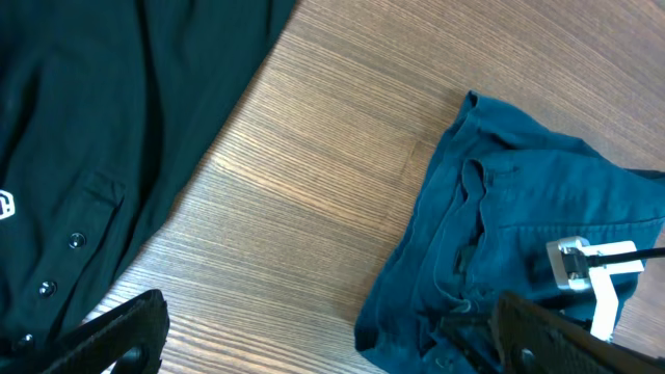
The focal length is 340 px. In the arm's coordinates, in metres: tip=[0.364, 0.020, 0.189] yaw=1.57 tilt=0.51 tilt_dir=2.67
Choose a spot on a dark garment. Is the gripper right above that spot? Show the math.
Dark garment: at (523, 188)
Spot straight below the gripper: (273, 225)
Offset right in the picture ~ 0.226 m
Offset up in the picture ~ 0.035 m
Picture right, in the arm's axes = (cos(yaw), sin(yaw)) = (cos(1.57), sin(1.57)) = (0.001, 1.000)
Picture up, in the arm's axes = (-sin(yaw), cos(yaw)) = (-1.000, 0.001)
Move = offset right * picture right + offset up * picture up = 0.226 * (0.001, 1.000) + 0.035 * (-1.000, 0.001) = (-0.035, 0.226) m
Goal = tip + move = (0.364, 0.020) + (-0.035, 0.226) = (0.329, 0.246) m
Length of the move = sqrt((-0.035)**2 + 0.226**2) = 0.229 m
Lined up (within 0.02 m)? 0.229 >= 0.02, so no
